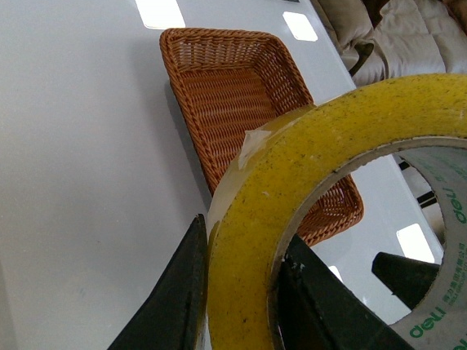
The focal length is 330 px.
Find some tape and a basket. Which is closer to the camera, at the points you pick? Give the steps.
Tape: at (384, 117), depth ≈ 7.6 cm
Basket: at (235, 80), depth ≈ 56.1 cm
Depths: 7.6 < 56.1
Answer: tape
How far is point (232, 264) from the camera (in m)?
0.078
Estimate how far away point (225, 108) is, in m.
0.521
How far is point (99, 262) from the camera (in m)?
0.354
